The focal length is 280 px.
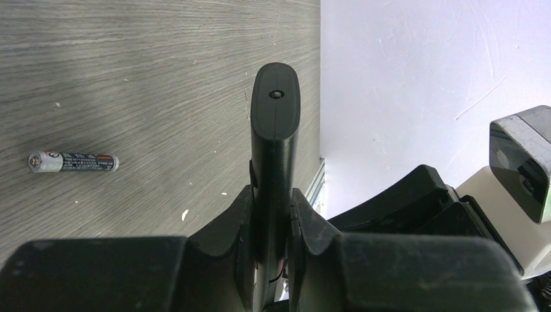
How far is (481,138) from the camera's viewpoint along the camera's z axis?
62.6 centimetres

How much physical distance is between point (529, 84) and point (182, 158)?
27.02 inches

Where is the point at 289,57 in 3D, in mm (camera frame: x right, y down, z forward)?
(22, -160, 452)

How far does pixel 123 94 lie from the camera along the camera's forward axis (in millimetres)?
175

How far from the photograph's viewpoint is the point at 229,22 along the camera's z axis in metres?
0.28

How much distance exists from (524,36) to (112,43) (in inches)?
27.47

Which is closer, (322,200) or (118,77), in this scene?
(118,77)

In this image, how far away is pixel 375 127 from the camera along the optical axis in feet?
2.27

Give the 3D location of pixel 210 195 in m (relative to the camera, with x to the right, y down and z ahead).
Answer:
(-0.064, 0.039, 0.277)

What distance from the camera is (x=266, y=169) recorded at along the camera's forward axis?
8.6 centimetres

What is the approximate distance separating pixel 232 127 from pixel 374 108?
472mm

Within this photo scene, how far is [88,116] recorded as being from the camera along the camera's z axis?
0.15 meters

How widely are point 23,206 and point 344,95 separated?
645mm

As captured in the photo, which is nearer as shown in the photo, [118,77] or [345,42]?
[118,77]

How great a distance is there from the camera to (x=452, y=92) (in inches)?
23.92

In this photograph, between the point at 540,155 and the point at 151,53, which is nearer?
the point at 540,155

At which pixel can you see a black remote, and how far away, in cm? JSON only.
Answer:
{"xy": [275, 117], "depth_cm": 8.2}

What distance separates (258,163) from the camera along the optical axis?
8.7 centimetres
